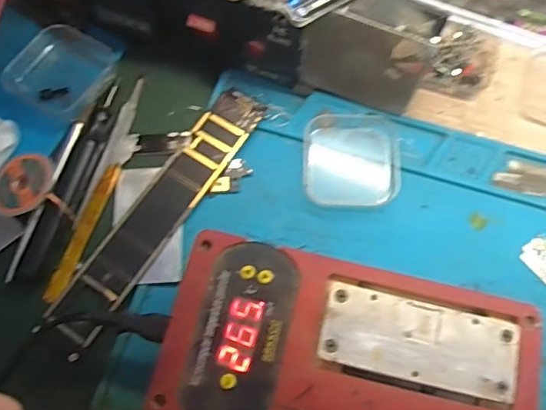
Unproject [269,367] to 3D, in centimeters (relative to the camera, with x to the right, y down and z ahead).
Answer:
(-0.2, 8.2, 26.6)

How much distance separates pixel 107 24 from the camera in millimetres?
366

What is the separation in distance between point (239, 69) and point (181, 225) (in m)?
0.118

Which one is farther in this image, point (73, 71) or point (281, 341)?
point (73, 71)

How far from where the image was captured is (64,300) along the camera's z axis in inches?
13.02

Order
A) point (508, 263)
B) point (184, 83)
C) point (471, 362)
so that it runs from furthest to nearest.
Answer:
point (184, 83), point (508, 263), point (471, 362)

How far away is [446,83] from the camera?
15.08 inches

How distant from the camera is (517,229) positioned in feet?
1.136

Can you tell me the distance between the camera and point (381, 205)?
354 millimetres

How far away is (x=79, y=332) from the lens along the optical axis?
317mm

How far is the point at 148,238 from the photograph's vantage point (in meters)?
0.338

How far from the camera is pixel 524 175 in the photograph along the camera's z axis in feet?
1.182

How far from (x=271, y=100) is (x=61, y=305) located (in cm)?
19.3

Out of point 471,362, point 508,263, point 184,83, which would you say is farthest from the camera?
point 184,83

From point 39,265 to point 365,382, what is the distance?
0.214 metres

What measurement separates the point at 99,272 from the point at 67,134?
99mm

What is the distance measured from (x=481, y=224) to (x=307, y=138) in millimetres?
130

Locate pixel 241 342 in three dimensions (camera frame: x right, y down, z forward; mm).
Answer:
(-16, 71, 272)

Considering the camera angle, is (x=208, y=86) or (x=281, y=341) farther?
(x=208, y=86)

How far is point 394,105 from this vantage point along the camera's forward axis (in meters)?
0.371

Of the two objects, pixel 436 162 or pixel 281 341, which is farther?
pixel 436 162

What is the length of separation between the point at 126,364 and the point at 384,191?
0.198 meters

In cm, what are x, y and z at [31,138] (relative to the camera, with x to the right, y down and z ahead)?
(-16.3, -4.5, 36.2)
